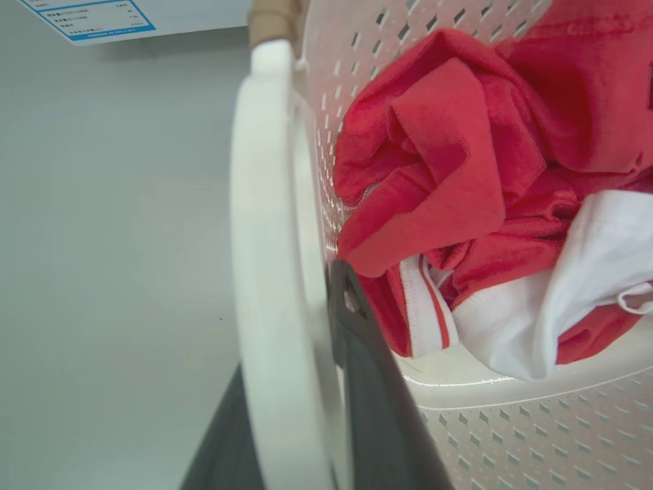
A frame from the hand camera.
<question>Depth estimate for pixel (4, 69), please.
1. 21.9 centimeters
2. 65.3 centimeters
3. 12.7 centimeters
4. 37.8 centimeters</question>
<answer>1</answer>
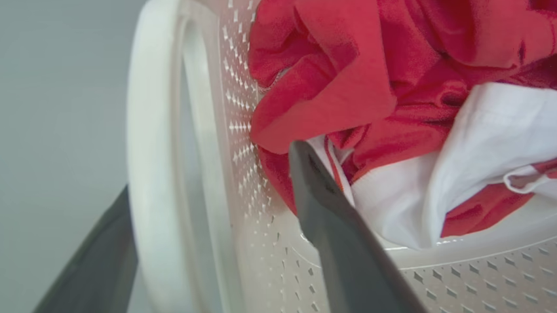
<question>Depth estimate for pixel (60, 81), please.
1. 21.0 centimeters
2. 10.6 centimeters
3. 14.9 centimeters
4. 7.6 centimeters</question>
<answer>1</answer>
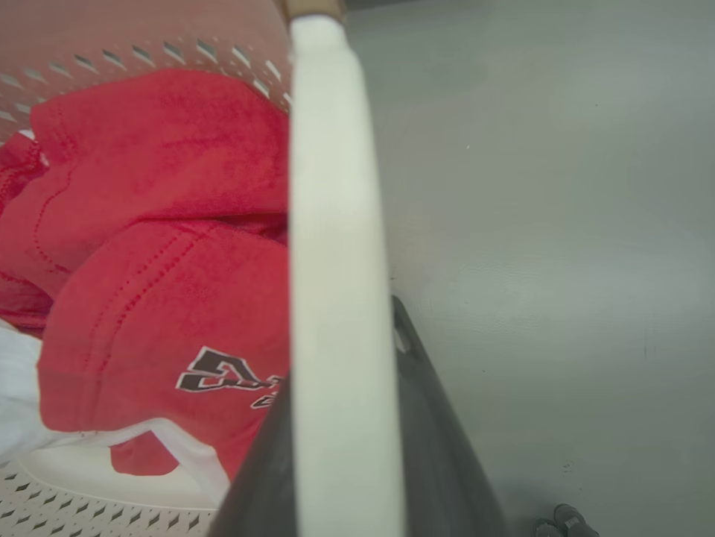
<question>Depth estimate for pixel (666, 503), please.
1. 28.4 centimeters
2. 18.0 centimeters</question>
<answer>1</answer>
